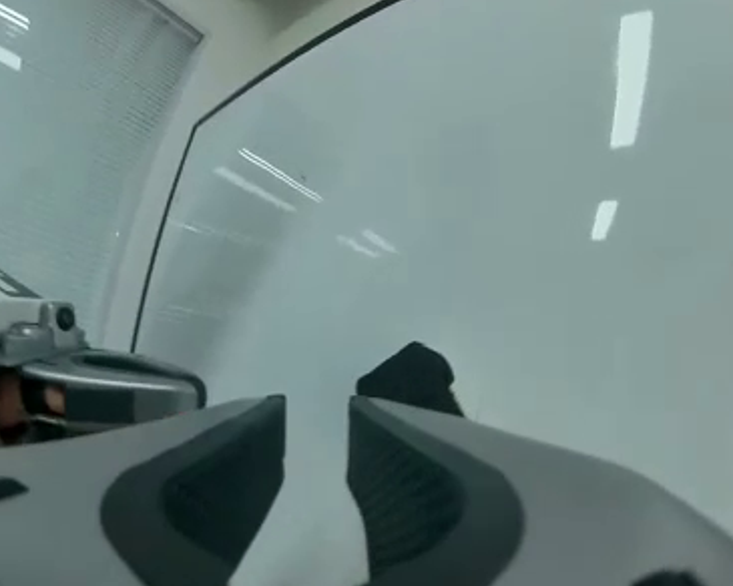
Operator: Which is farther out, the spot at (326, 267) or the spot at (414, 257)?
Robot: the spot at (326, 267)
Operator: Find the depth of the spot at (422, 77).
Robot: ~26.8 cm
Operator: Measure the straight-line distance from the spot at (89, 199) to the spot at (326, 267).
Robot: ~91.7 cm
